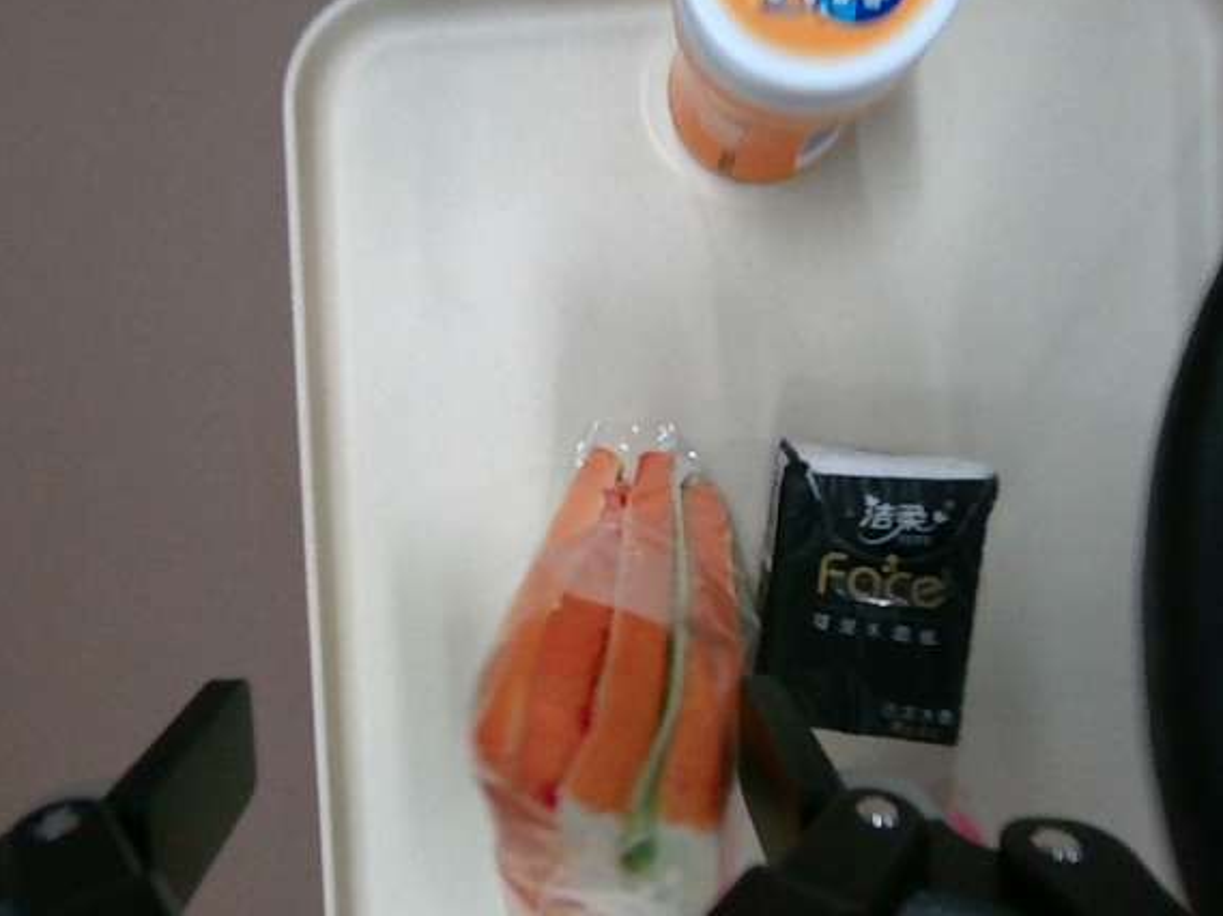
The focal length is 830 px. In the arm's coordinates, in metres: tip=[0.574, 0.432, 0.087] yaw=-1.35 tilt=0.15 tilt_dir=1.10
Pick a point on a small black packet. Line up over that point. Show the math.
Small black packet: pixel (873, 588)
Where the gripper would land: (503, 685)
Offset right in the image ≈ 0.082 m
Offset up in the image ≈ 0.002 m
Image right, in the arm's axes = (cos(yaw), sin(yaw)) = (cos(-1.35), sin(-1.35)) = (0.219, -0.976)
Image up, in the arm's axes = (-sin(yaw), cos(yaw)) = (0.976, 0.219)
Move = offset right × image right + offset up × image up = 0.082 × (0.219, -0.976) + 0.002 × (0.976, 0.219) = (0.020, -0.080) m
Goal = tip + move = (0.574, 0.432) + (0.020, -0.080) = (0.594, 0.352) m
Length of the move = √(0.020² + (-0.080)²) = 0.082 m
Lined up to begin with (within 0.02 m)? 0.082 ≥ 0.02, so no
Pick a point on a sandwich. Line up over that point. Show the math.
Sandwich: pixel (615, 693)
Where the gripper would land: (503, 685)
Offset right in the image ≈ 0.022 m
Offset up in the image ≈ 0.001 m
Image right, in the arm's axes = (cos(yaw), sin(yaw)) = (cos(-1.35), sin(-1.35)) = (0.219, -0.976)
Image up, in the arm's axes = (-sin(yaw), cos(yaw)) = (0.976, 0.219)
Move = offset right × image right + offset up × image up = 0.022 × (0.219, -0.976) + 0.001 × (0.976, 0.219) = (0.006, -0.021) m
Goal = tip + move = (0.574, 0.432) + (0.006, -0.021) = (0.580, 0.411) m
Length of the move = √(0.006² + (-0.021)²) = 0.022 m
Lined up to begin with (within 0.02 m)? 0.022 ≥ 0.02, so no
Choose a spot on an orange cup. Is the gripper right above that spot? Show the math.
Orange cup: pixel (798, 11)
Where the gripper would land: (503, 685)
Offset right in the image ≈ 0.058 m
Offset up in the image ≈ 0.124 m
Image right, in the arm's axes = (cos(yaw), sin(yaw)) = (cos(-1.35), sin(-1.35)) = (0.219, -0.976)
Image up, in the arm's axes = (-sin(yaw), cos(yaw)) = (0.976, 0.219)
Move = offset right × image right + offset up × image up = 0.058 × (0.219, -0.976) + 0.124 × (0.976, 0.219) = (0.134, -0.029) m
Goal = tip + move = (0.574, 0.432) + (0.134, -0.029) = (0.708, 0.403) m
Length of the move = √(0.134² + (-0.029)²) = 0.137 m
Lined up (within 0.02 m)? 0.137 ≥ 0.02, so no
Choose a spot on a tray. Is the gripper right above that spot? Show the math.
Tray: pixel (439, 317)
Where the gripper would land: (503, 685)
Offset right in the image ≈ -0.033 m
Offset up in the image ≈ 0.075 m
Image right, in the arm's axes = (cos(yaw), sin(yaw)) = (cos(-1.35), sin(-1.35)) = (0.219, -0.976)
Image up, in the arm's axes = (-sin(yaw), cos(yaw)) = (0.976, 0.219)
Move = offset right × image right + offset up × image up = -0.033 × (0.219, -0.976) + 0.075 × (0.976, 0.219) = (0.066, 0.049) m
Goal = tip + move = (0.574, 0.432) + (0.066, 0.049) = (0.640, 0.481) m
Length of the move = √(0.066² + 0.049²) = 0.082 m
Lined up (within 0.02 m)? 0.082 ≥ 0.02, so no
